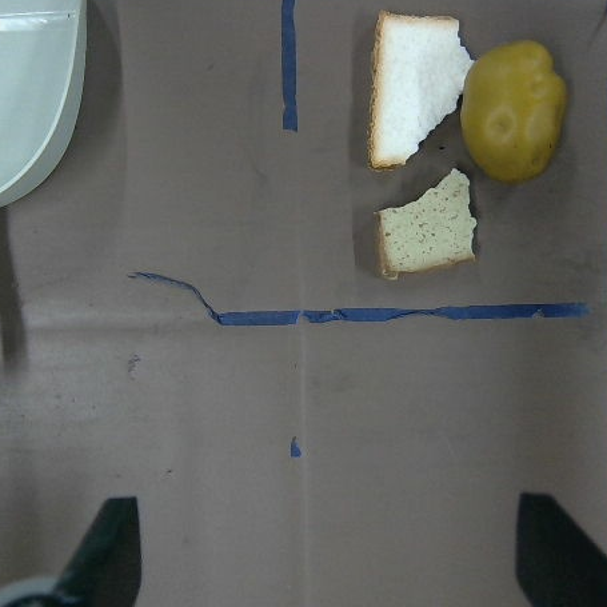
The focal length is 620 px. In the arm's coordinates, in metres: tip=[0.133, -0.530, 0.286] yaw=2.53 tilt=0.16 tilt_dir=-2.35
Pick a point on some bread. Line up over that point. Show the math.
Bread: pixel (420, 60)
Going straight down, the gripper lands at: (289, 384)
Error right in the picture ≈ 0.096 m
Error up in the picture ≈ 0.224 m
Picture right, in the arm's axes = (cos(yaw), sin(yaw)) = (cos(2.53), sin(2.53)) = (-0.819, 0.574)
Picture up, in the arm's axes = (-sin(yaw), cos(yaw)) = (-0.574, -0.819)
Move = error right · picture right + error up · picture up = 0.096 · (-0.819, 0.574) + 0.224 · (-0.574, -0.819) = (-0.207, -0.128) m
Target = tip + move = (0.133, -0.530) + (-0.207, -0.128) = (-0.074, -0.658) m
Length of the move = √((-0.207)² + (-0.128)²) = 0.243 m
Lined up already (within 0.02 m)? 0.243 ≥ 0.02, so no
